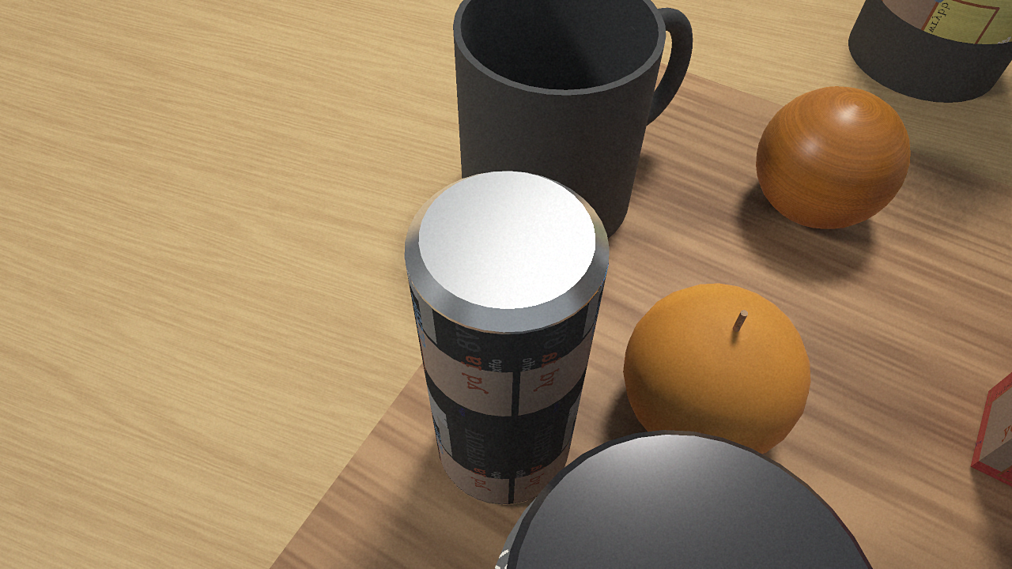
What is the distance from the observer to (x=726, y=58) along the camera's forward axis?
437mm

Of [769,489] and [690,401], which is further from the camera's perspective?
[690,401]

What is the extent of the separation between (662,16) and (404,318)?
0.583ft

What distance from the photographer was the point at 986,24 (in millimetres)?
373

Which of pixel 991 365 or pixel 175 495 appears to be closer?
pixel 175 495

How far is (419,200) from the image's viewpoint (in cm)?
36.8

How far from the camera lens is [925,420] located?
11.77 inches

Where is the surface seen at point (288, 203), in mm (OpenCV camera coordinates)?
(-112, -42, 366)

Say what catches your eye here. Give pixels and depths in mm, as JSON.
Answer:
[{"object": "mug", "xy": [572, 122], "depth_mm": 277}, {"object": "ball", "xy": [832, 157], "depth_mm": 310}]

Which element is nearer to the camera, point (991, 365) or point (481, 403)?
point (481, 403)

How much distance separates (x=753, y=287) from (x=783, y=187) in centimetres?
4.8

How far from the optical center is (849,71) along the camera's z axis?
43.1 centimetres

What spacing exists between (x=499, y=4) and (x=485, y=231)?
17.6cm

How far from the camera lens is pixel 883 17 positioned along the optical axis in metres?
0.41

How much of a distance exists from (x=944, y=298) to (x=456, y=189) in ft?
0.87

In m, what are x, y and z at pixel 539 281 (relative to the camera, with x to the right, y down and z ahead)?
(0.008, -0.001, 0.173)

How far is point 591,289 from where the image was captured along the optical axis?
17.6cm

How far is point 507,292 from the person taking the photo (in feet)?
0.56
